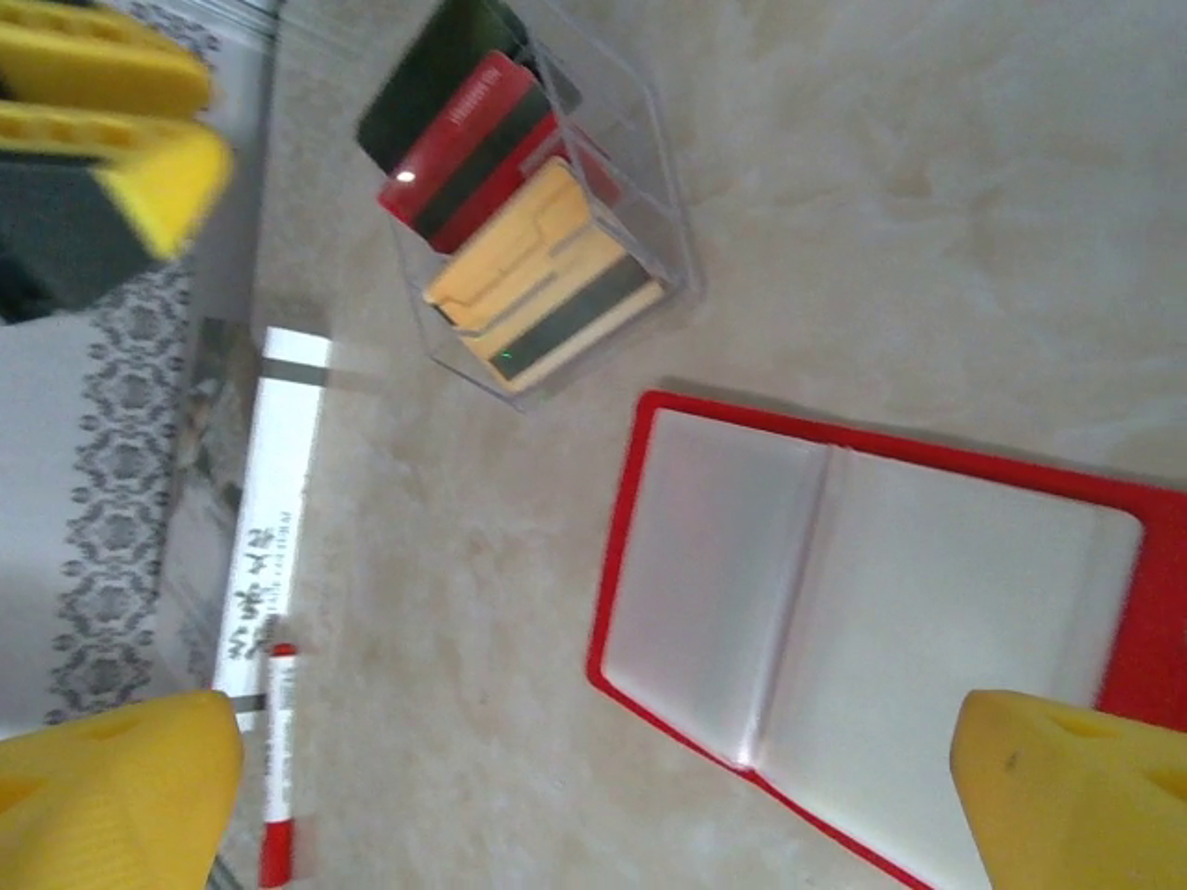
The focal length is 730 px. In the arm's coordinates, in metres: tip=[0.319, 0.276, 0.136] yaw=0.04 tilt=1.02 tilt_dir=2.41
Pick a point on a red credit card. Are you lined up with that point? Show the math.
Red credit card: pixel (492, 138)
Going straight down, the gripper lands at: (977, 664)
Gap right in the picture: about -0.125 m
Gap up in the picture: about 0.175 m
Picture right, in the arm's axes = (cos(yaw), sin(yaw)) = (cos(0.04), sin(0.04)) = (0.999, 0.040)
Picture up, in the arm's axes = (-sin(yaw), cos(yaw)) = (-0.040, 0.999)
Move = gap right * picture right + gap up * picture up = -0.125 * (0.999, 0.040) + 0.175 * (-0.040, 0.999) = (-0.132, 0.170) m
New position = tip + move = (0.319, 0.276) + (-0.132, 0.170) = (0.187, 0.446) m
Distance to move = sqrt((-0.132)^2 + 0.170^2) = 0.215 m
Lined up (within 0.02 m)? 0.215 >= 0.02, so no
